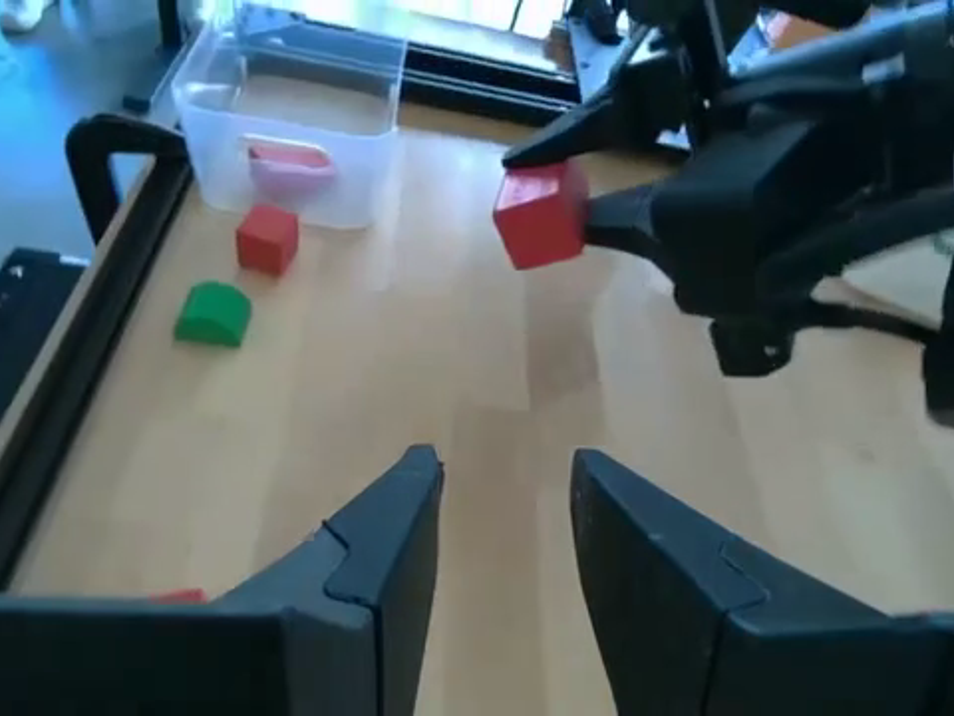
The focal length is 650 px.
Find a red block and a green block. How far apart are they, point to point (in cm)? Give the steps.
Red block: at (541, 207), depth ≈ 25.6 cm
Green block: at (213, 319), depth ≈ 36.5 cm
Difference across the image ≈ 17.4 cm
Depth difference = 36.5 - 25.6 = 10.9 cm
Distance = √(difference across the image² + depth difference²) = √(17.4² + 10.9²) = 20.5 cm
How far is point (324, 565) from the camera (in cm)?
6.5
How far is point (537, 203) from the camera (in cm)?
25.5
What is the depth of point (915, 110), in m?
0.188
